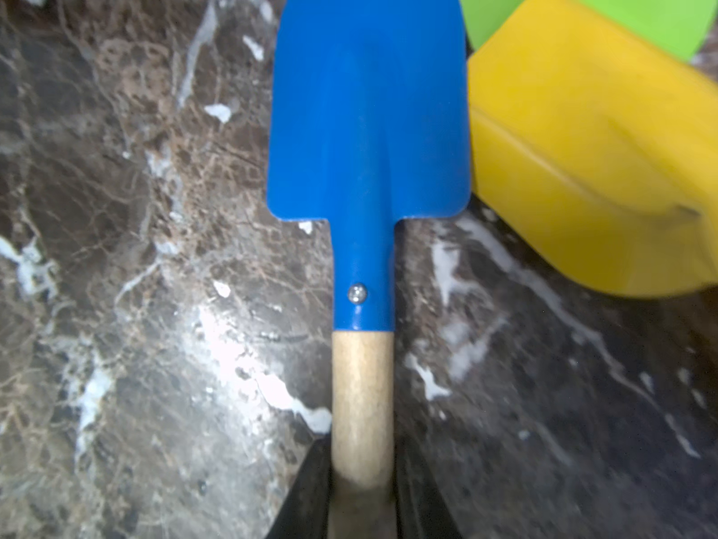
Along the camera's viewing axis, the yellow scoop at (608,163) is 7.9 centimeters out.
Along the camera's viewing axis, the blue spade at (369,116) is 8.9 centimeters out.
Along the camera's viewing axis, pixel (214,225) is 10.1 centimeters out.
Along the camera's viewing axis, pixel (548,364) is 10.2 centimeters out.
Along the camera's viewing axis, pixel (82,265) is 10.0 centimeters out.
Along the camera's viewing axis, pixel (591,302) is 10.3 centimeters out.
